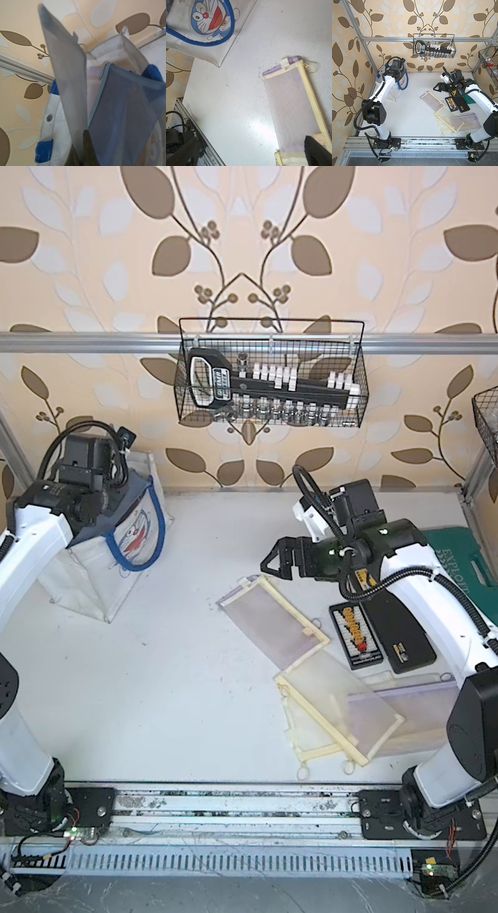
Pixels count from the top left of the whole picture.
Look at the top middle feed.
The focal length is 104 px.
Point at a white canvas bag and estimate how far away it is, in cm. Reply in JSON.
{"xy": [175, 31], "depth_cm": 27.7}
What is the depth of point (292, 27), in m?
0.296
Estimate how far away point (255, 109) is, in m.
0.345
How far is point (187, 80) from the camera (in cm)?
73.3
